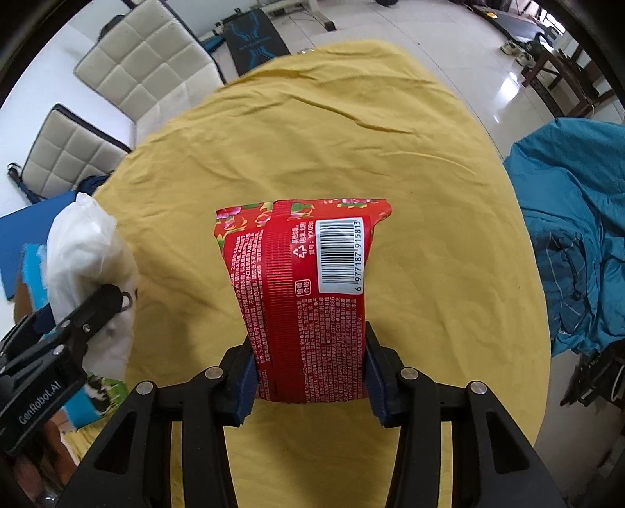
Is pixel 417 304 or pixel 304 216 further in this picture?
pixel 417 304

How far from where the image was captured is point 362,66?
0.577 ft

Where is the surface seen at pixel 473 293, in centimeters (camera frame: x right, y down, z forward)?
(12.4, 2.1, 15.1)

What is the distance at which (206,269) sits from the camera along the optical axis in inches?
7.94

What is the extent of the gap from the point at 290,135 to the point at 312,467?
322 millimetres

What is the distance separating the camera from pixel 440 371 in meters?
0.155

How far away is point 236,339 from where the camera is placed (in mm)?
195

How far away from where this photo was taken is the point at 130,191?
22.6cm

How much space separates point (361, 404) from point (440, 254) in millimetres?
137

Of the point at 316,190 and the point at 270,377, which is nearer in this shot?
the point at 270,377

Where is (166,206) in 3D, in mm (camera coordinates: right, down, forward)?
(-160, -64, 214)

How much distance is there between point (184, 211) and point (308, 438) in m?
0.254

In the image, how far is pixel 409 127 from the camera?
6.49 inches

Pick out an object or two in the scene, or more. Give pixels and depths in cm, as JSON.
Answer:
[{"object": "red snack packet", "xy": [304, 301], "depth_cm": 8.3}]

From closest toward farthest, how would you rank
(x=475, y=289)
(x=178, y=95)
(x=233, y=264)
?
(x=233, y=264) → (x=475, y=289) → (x=178, y=95)

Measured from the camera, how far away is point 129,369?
22.1 cm

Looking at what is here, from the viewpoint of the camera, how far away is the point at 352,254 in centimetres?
7.9
